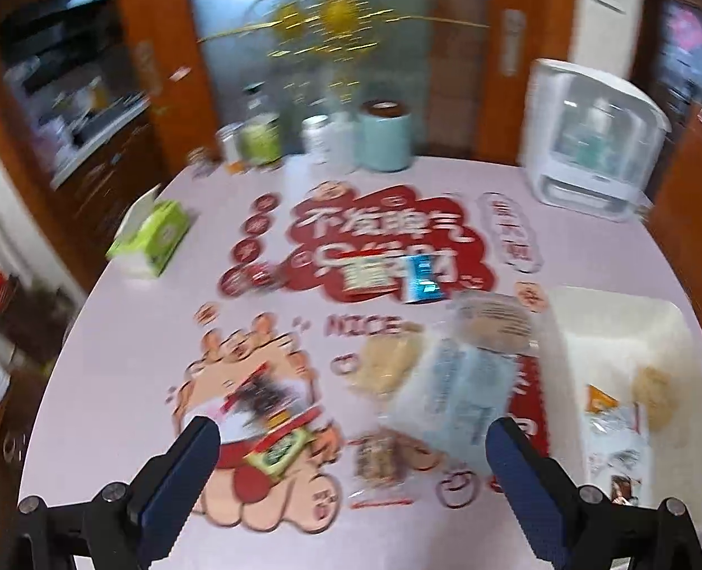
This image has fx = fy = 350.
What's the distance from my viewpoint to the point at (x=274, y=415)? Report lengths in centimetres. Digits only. 33.9
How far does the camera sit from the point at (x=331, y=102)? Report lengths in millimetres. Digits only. 695
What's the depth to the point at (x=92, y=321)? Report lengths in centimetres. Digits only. 46.5
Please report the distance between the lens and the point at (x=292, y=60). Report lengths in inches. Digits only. 24.8
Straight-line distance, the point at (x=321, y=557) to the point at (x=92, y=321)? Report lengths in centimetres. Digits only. 51.0
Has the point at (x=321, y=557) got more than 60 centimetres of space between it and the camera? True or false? false
